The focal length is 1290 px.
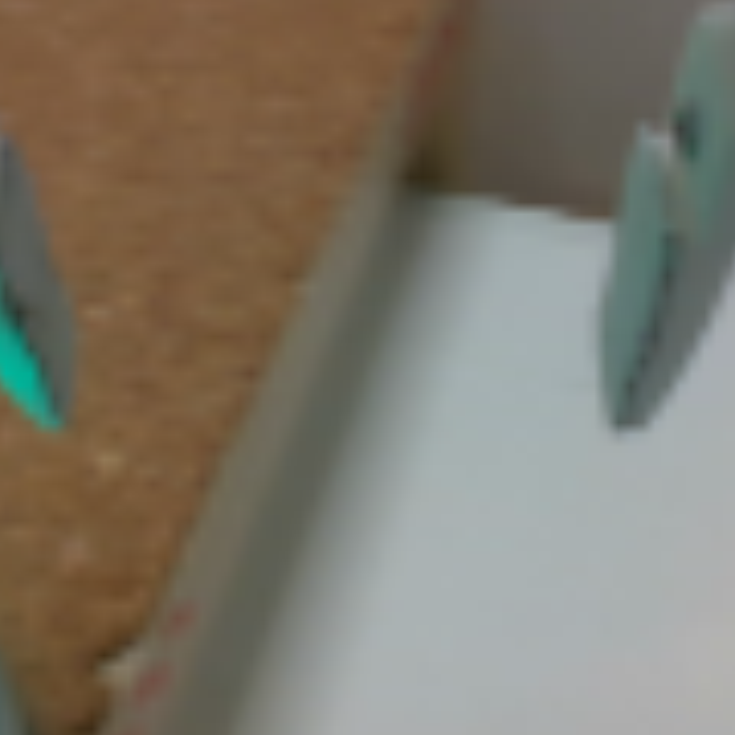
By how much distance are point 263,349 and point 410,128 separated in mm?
132

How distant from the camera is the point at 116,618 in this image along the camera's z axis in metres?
0.26

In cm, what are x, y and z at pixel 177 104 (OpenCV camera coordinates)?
(-5.5, -7.7, 37.7)

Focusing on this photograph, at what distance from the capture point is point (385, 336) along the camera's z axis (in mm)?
462

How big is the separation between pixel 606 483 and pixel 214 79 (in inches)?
7.01

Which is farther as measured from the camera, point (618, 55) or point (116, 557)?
point (618, 55)

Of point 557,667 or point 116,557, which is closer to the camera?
point 116,557

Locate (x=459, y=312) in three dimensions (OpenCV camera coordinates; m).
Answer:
(0.034, -0.020, 0.470)

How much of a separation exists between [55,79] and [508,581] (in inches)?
8.01

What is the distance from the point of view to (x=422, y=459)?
1.395 feet

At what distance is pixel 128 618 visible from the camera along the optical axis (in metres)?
0.26

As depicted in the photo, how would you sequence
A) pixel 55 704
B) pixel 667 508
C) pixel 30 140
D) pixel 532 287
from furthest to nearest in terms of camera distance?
1. pixel 532 287
2. pixel 667 508
3. pixel 30 140
4. pixel 55 704

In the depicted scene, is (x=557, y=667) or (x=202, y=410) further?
(x=557, y=667)

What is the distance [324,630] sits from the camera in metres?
0.38

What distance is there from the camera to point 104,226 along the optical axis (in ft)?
1.12

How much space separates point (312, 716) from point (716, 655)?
0.12m

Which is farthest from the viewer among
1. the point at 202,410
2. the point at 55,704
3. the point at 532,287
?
the point at 532,287

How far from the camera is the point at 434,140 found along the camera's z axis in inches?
19.86

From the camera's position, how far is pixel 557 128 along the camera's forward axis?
53.5 cm

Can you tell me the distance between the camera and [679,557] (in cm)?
40.0

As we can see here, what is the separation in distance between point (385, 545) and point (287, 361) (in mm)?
98

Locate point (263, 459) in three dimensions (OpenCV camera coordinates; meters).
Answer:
(-0.026, 0.023, 0.323)

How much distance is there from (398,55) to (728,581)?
19.0 centimetres
